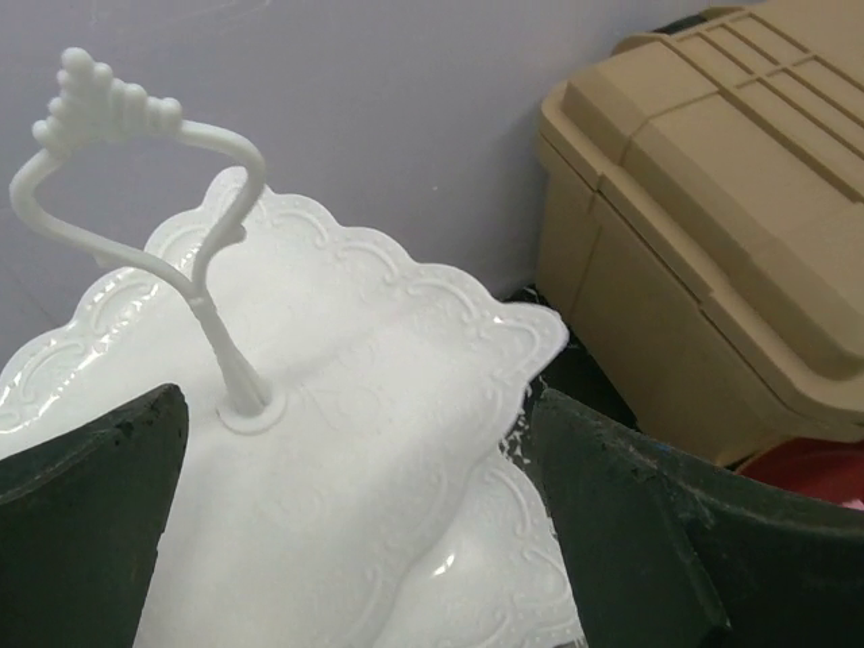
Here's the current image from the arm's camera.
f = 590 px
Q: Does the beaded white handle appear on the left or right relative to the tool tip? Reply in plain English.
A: The beaded white handle lies to the gripper's left.
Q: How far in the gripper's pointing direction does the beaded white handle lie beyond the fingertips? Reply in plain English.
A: To be level with the beaded white handle, the gripper must still advance 0.7 centimetres.
